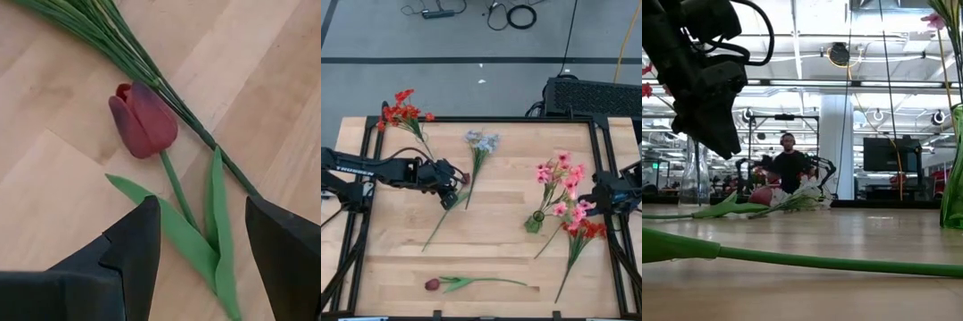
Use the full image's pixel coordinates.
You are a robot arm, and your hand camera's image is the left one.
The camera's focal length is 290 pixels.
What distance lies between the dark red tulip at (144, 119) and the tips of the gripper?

76 millimeters

